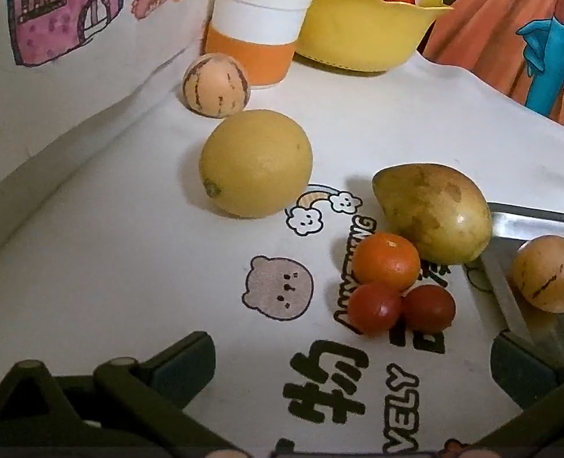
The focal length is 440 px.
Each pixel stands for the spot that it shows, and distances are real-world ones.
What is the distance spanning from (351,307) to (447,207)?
7.0 centimetres

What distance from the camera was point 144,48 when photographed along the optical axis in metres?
0.234

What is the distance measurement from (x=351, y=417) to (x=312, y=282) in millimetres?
71

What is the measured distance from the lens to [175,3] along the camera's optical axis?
25.3 centimetres

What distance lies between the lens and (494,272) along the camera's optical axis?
0.219m

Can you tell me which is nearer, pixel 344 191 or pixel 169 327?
pixel 169 327

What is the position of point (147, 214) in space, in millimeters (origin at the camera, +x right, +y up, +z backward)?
(-70, 7, -217)

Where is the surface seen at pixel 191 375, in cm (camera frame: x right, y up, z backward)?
(-2.9, -4.4, -12.6)

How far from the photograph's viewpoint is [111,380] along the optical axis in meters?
0.089

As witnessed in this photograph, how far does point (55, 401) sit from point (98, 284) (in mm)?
109

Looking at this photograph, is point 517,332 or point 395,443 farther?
point 517,332

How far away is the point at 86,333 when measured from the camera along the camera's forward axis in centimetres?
15.9

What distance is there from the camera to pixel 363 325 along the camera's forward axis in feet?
0.589

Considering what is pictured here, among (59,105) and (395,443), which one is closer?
(395,443)

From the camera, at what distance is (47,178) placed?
0.203 metres

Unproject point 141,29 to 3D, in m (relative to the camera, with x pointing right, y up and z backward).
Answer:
(-0.084, 0.113, -0.221)

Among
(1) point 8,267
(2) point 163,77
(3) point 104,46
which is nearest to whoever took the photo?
(1) point 8,267

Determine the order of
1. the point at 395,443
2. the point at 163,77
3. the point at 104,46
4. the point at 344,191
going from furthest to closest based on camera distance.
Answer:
1. the point at 163,77
2. the point at 344,191
3. the point at 104,46
4. the point at 395,443

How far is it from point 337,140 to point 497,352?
0.733ft

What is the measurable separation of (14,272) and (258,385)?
0.121m

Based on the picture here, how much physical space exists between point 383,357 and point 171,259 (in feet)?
0.349

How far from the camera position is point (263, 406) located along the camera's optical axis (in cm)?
15.2

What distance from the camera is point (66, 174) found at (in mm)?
218
